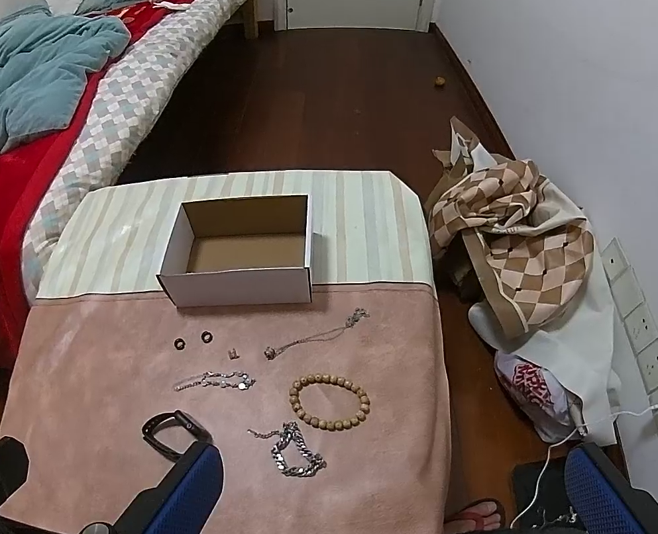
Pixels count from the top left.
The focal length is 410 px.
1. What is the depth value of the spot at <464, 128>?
About 109.9 centimetres.
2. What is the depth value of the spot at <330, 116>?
About 154.6 centimetres.
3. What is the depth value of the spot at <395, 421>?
About 40.4 centimetres.
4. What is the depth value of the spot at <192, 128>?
About 152.9 centimetres.
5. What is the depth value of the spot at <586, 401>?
About 61.7 centimetres.
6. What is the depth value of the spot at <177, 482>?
About 8.5 centimetres.
